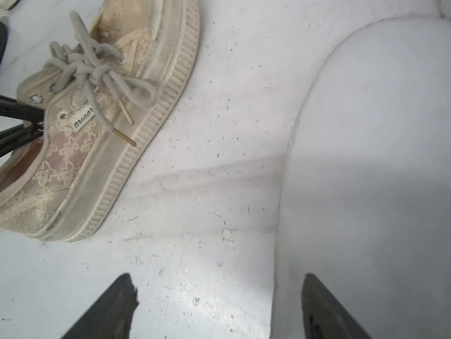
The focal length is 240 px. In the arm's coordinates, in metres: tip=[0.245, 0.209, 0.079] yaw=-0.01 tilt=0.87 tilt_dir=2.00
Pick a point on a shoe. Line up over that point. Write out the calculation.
Shoe: at (48, 196)
Spot straight below the gripper: (264, 267)
Offset right in the picture ≈ -0.151 m
Offset up in the picture ≈ 0.041 m
Picture right, in the arm's axes = (cos(yaw), sin(yaw)) = (cos(-0.01), sin(-0.01)) = (1.000, -0.010)
Picture up, in the arm's axes = (-sin(yaw), cos(yaw)) = (0.010, 1.000)
Move = offset right · picture right + offset up · picture up = -0.151 · (1.000, -0.010) + 0.041 · (0.010, 1.000) = (-0.151, 0.043) m
Target = tip + move = (0.245, 0.209) + (-0.151, 0.043) = (0.094, 0.252) m
Distance to move = √((-0.151)² + 0.043²) = 0.157 m
Already lined up (within 0.02 m)? 0.157 ≥ 0.02, so no
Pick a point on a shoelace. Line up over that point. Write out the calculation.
Shoelace: at (82, 66)
Spot straight below the gripper: (264, 267)
Offset right in the picture ≈ -0.116 m
Offset up in the picture ≈ 0.129 m
Picture right, in the arm's axes = (cos(yaw), sin(yaw)) = (cos(-0.01), sin(-0.01)) = (1.000, -0.010)
Picture up, in the arm's axes = (-sin(yaw), cos(yaw)) = (0.010, 1.000)
Move = offset right · picture right + offset up · picture up = -0.116 · (1.000, -0.010) + 0.129 · (0.010, 1.000) = (-0.115, 0.130) m
Target = tip + move = (0.245, 0.209) + (-0.115, 0.130) = (0.130, 0.339) m
Distance to move = √((-0.115)² + 0.130²) = 0.174 m
Already lined up (within 0.02 m)? 0.174 ≥ 0.02, so no
